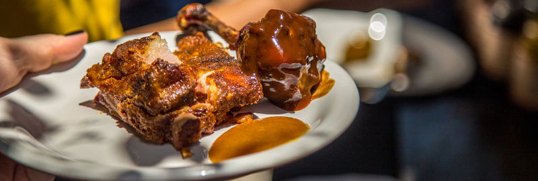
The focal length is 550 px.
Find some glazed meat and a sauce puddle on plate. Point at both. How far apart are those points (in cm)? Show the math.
Glazed meat: at (172, 87), depth ≈ 34.5 cm
Sauce puddle on plate: at (255, 136), depth ≈ 34.6 cm
Offset in the image plane ≈ 6.1 cm
Depth offset = 34.6 - 34.5 = 0.1 cm
Straight-line distance = √(offset in the image plane² + depth offset²) = √(6.1² + 0.1²) = 6.1 cm
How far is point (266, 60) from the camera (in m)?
0.368
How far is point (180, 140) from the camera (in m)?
0.335
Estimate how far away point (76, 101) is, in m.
0.399
